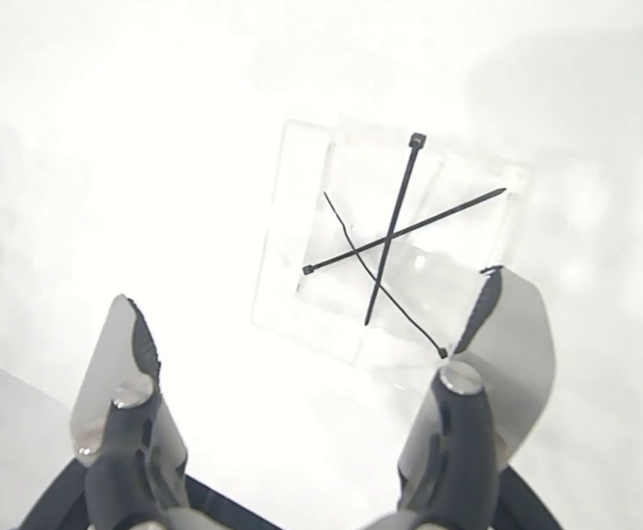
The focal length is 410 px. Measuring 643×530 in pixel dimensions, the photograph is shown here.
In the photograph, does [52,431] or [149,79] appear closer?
[149,79]

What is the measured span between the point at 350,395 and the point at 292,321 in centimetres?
5.3

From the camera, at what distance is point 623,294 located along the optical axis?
0.16m

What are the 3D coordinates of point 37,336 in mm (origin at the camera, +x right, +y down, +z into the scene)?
(-257, 66, 332)

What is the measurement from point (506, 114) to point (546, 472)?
16.0 centimetres

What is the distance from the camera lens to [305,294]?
0.709 feet

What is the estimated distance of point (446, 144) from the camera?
0.579 ft

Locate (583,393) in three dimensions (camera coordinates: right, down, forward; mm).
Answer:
(112, 56, 169)

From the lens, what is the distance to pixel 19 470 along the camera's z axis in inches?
79.86

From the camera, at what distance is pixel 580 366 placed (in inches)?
6.62

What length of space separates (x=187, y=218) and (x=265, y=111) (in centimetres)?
8.1

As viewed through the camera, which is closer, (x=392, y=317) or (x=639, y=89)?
(x=639, y=89)

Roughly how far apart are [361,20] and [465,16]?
4.3cm

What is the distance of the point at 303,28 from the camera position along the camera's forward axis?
0.631 feet

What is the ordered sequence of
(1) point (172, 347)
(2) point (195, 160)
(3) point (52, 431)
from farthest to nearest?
(3) point (52, 431) → (1) point (172, 347) → (2) point (195, 160)

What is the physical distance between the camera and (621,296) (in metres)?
0.16

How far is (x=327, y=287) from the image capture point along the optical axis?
8.26 inches

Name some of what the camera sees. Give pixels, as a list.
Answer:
- clear flat plate (297,202)
